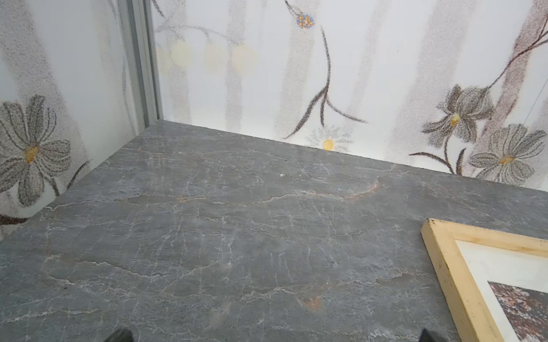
what is distance of pixel x=41, y=97 to the camera
In cm, please. Round it.
Answer: 32
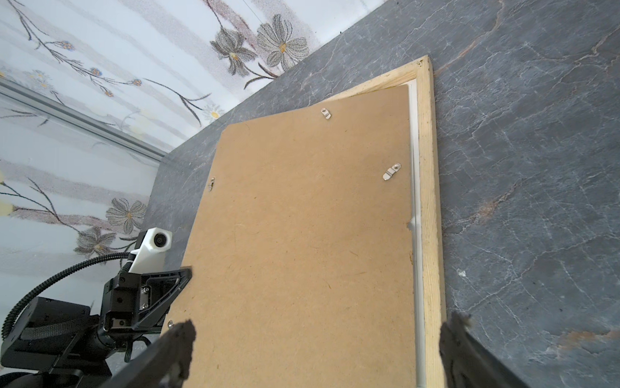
what is distance of pixel x=515, y=83 to the camera
In cm, please. Round it.
Answer: 24
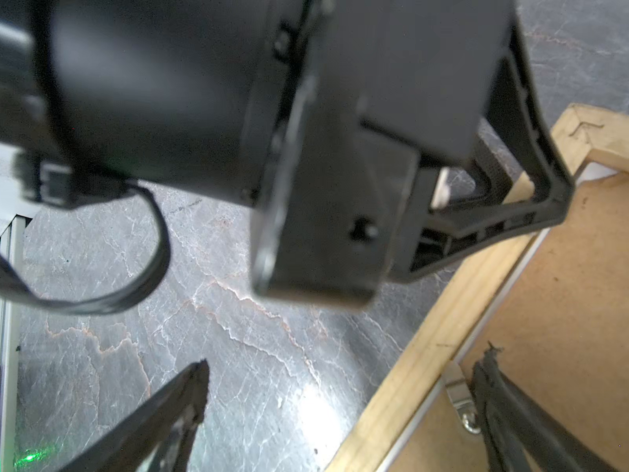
what is distance of pixel x=301, y=346 to the camera
In cm, please. Round it.
Answer: 15
